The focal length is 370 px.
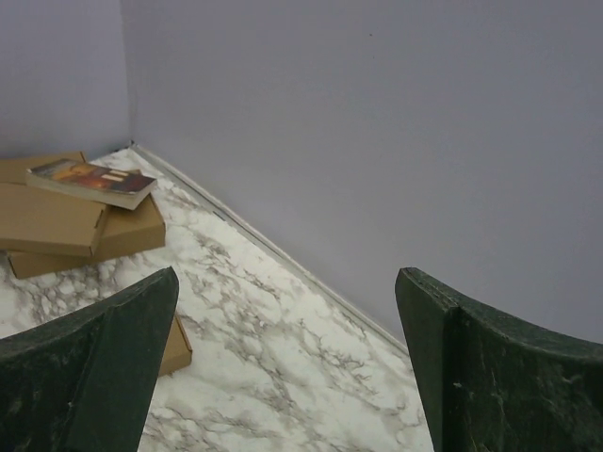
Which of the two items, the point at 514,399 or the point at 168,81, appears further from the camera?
the point at 168,81

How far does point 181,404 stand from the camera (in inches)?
22.91

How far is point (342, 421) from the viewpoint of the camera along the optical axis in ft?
2.063

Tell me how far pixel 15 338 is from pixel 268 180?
728 mm

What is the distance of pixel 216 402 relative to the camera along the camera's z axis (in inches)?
23.52

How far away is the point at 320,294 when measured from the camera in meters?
0.807

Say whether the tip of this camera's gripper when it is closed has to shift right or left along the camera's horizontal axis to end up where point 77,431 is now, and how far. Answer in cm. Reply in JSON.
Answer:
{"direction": "left", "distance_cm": 4.3}

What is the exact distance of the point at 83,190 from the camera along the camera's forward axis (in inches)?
27.23

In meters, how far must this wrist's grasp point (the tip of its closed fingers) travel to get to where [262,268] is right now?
0.673

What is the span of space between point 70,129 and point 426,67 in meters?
0.800

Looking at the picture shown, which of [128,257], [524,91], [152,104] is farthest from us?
[152,104]

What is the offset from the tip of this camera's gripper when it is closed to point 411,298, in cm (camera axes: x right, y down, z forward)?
(4.6, 0.7, -1.6)

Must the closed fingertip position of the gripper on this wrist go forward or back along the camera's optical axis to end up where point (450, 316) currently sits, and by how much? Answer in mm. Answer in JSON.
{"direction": "back", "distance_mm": 51}

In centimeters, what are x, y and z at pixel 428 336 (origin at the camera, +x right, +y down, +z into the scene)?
(3.9, 3.4, 11.5)

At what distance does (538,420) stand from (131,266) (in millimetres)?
769

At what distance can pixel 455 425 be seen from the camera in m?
0.096

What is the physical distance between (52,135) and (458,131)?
0.857 meters

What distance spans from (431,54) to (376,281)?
1.390 feet

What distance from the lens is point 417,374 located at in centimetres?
12.6

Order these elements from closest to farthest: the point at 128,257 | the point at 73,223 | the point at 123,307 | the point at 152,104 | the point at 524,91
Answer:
the point at 123,307
the point at 524,91
the point at 73,223
the point at 128,257
the point at 152,104

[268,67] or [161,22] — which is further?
[161,22]

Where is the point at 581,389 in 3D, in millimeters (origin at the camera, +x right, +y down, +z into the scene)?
(40, 23, 53)

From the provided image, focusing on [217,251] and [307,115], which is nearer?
[307,115]

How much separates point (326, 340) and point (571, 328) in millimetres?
410

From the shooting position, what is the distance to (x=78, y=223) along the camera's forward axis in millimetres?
654

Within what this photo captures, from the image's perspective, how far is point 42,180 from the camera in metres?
0.681

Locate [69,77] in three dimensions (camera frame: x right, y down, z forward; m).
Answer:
(-0.508, -0.326, 0.796)
